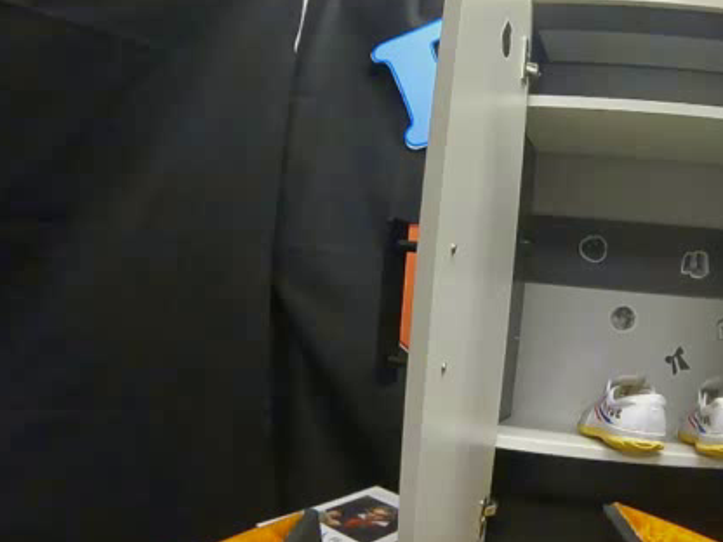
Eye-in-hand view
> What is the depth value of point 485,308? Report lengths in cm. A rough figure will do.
50 cm.
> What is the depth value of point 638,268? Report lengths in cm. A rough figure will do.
78 cm.
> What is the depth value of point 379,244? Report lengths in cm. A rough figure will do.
113 cm.
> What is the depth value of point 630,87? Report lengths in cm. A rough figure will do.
77 cm.
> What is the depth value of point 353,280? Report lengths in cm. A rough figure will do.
115 cm.
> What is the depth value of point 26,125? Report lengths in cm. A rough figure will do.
75 cm.
